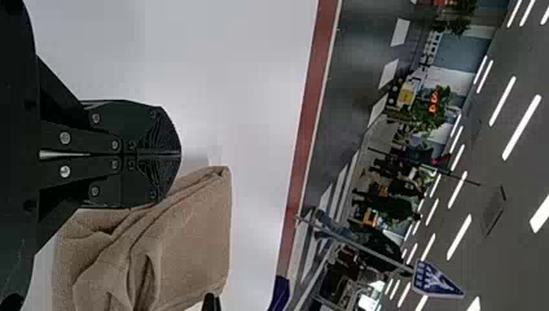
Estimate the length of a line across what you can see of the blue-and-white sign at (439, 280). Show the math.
Actual span ≈ 43.3 cm
Edges: (413, 276), (455, 284)
Apparent span = sqrt((455 - 413)^2 + (284 - 276)^2) = 43 px
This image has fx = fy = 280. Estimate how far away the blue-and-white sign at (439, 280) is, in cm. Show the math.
Depth = focal length * actual span / apparent span = 280 * 43.3 / 43 = 282.0 cm
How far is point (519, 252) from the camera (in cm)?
373.9
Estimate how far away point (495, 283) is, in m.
4.060
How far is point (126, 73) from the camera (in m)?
0.235
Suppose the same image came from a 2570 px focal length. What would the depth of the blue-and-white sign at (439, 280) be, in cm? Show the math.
Depth = focal length * actual span / apparent span = 2570 * 43.3 / 43 = 2587.9 cm
